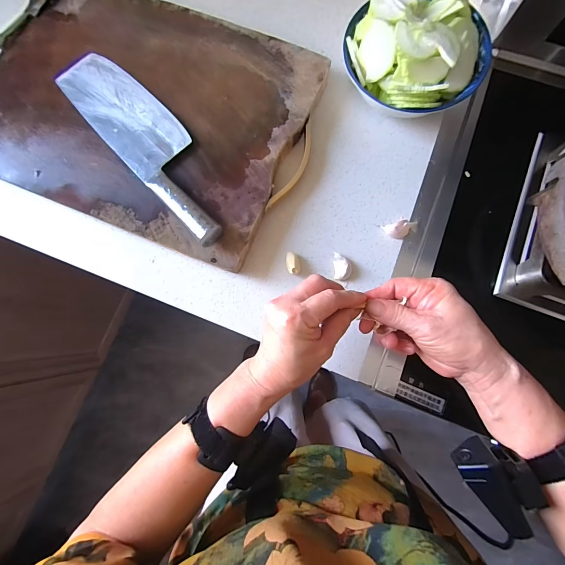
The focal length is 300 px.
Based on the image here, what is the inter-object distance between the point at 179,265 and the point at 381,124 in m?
0.34

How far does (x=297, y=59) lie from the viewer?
0.40 meters

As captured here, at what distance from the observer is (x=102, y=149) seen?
1.248ft

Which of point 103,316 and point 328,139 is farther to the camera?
point 103,316

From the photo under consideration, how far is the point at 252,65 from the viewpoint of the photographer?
15.50 inches

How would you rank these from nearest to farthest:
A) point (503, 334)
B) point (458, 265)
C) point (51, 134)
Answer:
point (51, 134) → point (458, 265) → point (503, 334)

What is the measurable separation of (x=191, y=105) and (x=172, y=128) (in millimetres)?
42

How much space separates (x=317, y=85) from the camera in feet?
1.28

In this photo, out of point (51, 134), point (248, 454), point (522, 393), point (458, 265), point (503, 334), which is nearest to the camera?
point (522, 393)

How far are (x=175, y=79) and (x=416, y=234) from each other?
376mm

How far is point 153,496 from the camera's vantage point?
0.25 metres

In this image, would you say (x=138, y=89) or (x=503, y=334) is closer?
(x=138, y=89)

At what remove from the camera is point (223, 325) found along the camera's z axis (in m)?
0.38

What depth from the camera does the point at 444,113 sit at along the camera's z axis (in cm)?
40.5

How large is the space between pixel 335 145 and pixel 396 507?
1.416 feet

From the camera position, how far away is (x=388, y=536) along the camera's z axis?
0.728ft

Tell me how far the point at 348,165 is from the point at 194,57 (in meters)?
0.25

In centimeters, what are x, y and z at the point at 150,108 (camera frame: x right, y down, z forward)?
(-16.8, -22.3, 38.4)

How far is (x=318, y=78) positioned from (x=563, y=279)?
373 mm

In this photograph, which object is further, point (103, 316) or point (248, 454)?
point (103, 316)

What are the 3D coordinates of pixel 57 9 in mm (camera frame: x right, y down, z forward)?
(-318, -386, 424)

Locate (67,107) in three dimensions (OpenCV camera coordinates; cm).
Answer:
(-27.9, -22.7, 39.0)

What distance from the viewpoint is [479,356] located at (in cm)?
24.0
